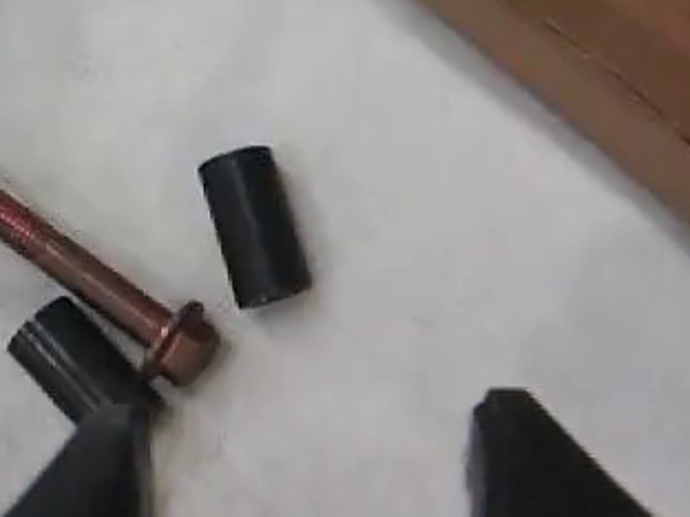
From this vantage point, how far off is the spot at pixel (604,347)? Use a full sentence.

The range from the camera to the spot at pixel (604,347) is 265 millimetres.

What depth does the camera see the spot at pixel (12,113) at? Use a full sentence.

The distance from the camera to the spot at pixel (12,113) is 288 millimetres.

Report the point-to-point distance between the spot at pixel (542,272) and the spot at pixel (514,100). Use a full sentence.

The straight-line distance between the spot at pixel (542,272) and the spot at pixel (514,100) is 43 millimetres.

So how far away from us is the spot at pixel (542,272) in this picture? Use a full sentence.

Relative to the camera, the spot at pixel (542,272) sits at a depth of 268 millimetres.

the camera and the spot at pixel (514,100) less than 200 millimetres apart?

No.

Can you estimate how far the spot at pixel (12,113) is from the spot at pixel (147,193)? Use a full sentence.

The direct distance between the spot at pixel (147,193) and the spot at pixel (12,113) works out to 44 millimetres.

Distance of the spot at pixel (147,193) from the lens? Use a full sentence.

Along the camera's viewing axis, the spot at pixel (147,193) is 282 millimetres out.

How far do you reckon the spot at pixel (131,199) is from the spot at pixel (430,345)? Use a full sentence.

The vector from the spot at pixel (131,199) to the spot at pixel (430,345) has a length of 86 millimetres.

